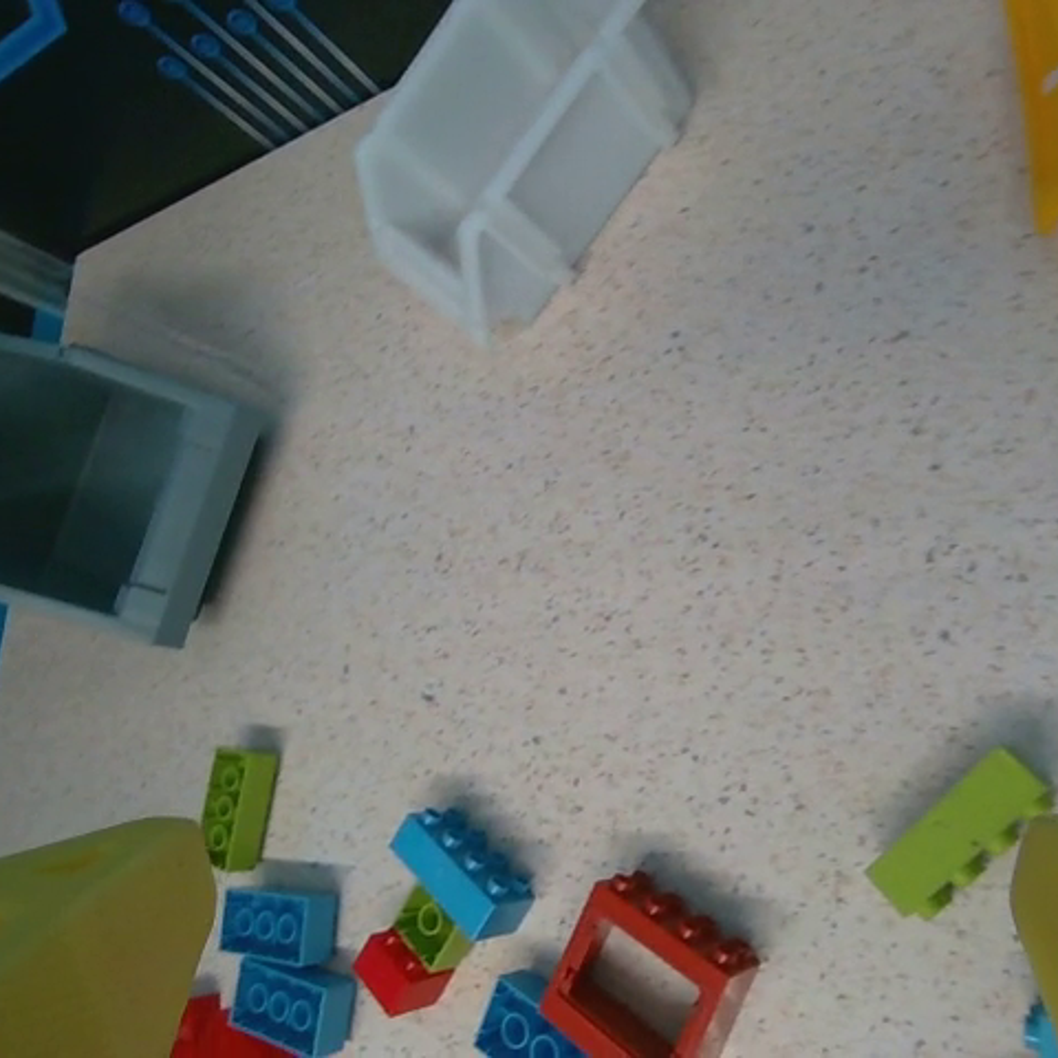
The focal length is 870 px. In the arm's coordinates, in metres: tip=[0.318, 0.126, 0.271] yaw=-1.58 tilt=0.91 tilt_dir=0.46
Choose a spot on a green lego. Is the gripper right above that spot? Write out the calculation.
Green lego: pixel (973, 825)
Spot straight below the gripper: (959, 831)
Offset right in the image: about 0.004 m
Offset up in the image: about 0.001 m
Image right, in the arm's axes = (cos(yaw), sin(yaw)) = (cos(-1.58), sin(-1.58)) = (-0.009, -1.000)
Image up, in the arm's axes = (-sin(yaw), cos(yaw)) = (1.000, -0.009)
Move = offset right * image right + offset up * image up = 0.004 * (-0.009, -1.000) + 0.001 * (1.000, -0.009) = (0.001, -0.004) m
Target = tip + move = (0.318, 0.126) + (0.001, -0.004) = (0.319, 0.122) m
Distance to move = sqrt(0.001^2 + (-0.004)^2) = 0.004 m
Lined up (within 0.02 m)? 0.004 < 0.02, so yes
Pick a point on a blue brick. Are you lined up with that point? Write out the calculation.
Blue brick: pixel (444, 849)
Spot straight below the gripper: (959, 831)
Offset right in the image: about -0.217 m
Offset up in the image: about -0.007 m
Image right, in the arm's axes = (cos(yaw), sin(yaw)) = (cos(-1.58), sin(-1.58)) = (-0.009, -1.000)
Image up, in the arm's axes = (-sin(yaw), cos(yaw)) = (1.000, -0.009)
Move = offset right * image right + offset up * image up = -0.217 * (-0.009, -1.000) + (-0.007) * (1.000, -0.009) = (-0.005, 0.217) m
Target = tip + move = (0.318, 0.126) + (-0.005, 0.217) = (0.313, 0.343) m
Distance to move = sqrt((-0.005)^2 + 0.217^2) = 0.217 m
Lined up (within 0.02 m)? 0.217 >= 0.02, so no
